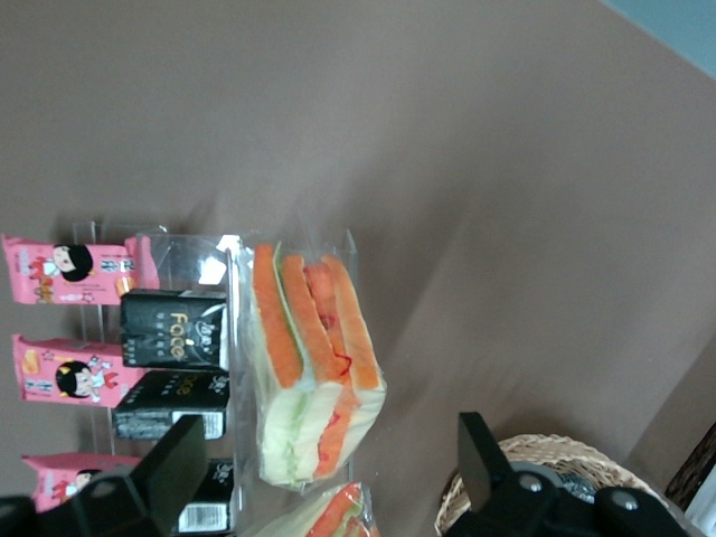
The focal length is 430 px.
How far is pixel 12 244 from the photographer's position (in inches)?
13.10

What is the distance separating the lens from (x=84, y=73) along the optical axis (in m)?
0.375

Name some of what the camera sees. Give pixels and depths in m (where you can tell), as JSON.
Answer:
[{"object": "sandwich", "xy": [314, 369], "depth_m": 0.164}, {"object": "clear stand", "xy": [235, 324]}]

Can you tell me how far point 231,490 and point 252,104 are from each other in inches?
12.39

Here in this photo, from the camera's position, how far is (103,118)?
1.251 ft

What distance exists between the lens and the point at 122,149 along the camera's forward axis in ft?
1.267

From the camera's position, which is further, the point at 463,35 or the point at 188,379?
the point at 463,35

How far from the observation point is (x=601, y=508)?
0.292ft

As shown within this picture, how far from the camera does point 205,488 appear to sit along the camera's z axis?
0.304 m

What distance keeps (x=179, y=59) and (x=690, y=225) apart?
50.4 cm

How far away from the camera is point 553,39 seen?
1.257 feet

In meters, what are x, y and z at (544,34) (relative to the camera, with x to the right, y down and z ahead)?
(0.162, -0.210, 0.382)

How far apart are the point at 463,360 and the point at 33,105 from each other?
18.22 inches

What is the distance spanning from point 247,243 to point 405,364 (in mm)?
194

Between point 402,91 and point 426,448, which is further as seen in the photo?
point 426,448

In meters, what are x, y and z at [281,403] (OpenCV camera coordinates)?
(-0.032, 0.052, 0.167)

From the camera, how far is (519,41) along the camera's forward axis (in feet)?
1.255

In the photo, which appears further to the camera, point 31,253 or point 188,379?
point 31,253
